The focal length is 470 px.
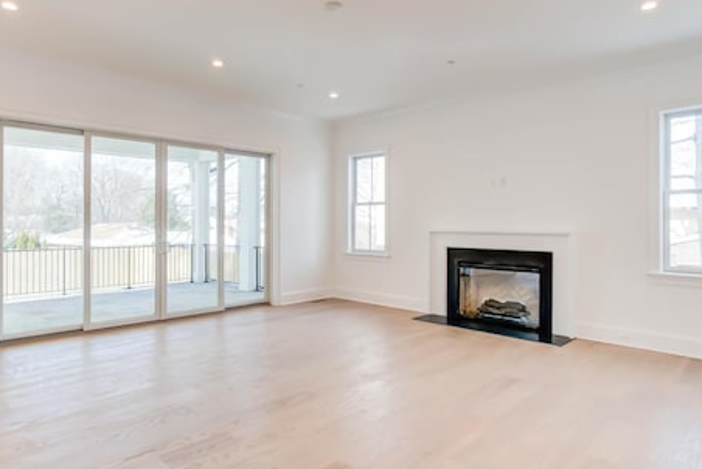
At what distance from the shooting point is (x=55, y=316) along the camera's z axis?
16.9ft

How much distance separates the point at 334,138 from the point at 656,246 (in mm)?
4745

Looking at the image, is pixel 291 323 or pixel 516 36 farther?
pixel 291 323

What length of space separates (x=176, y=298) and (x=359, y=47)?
3823mm

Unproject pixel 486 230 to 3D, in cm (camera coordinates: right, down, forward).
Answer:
(168, -5, 587)

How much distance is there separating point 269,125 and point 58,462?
5.24 metres

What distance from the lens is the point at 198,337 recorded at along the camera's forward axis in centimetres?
493

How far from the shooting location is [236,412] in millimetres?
3019

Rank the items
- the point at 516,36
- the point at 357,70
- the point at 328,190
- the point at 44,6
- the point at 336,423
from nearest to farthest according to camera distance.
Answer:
1. the point at 336,423
2. the point at 44,6
3. the point at 516,36
4. the point at 357,70
5. the point at 328,190

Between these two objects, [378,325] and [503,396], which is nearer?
[503,396]

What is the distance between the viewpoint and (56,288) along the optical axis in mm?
5031

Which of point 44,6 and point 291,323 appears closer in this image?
point 44,6

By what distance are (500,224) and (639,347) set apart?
1.95 metres

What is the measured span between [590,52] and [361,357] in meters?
3.56

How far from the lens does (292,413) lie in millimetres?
3016

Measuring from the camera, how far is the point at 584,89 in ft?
17.1

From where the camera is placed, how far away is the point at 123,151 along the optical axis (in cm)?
539

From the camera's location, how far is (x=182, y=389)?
11.2 ft

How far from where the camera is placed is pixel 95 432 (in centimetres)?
269

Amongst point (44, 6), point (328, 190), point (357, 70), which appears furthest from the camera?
point (328, 190)

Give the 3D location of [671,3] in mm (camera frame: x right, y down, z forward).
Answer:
(2338, -1688, 3535)

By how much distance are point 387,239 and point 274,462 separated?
486 cm

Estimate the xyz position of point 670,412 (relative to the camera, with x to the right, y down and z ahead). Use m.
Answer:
(2.12, 1.19, 3.19)
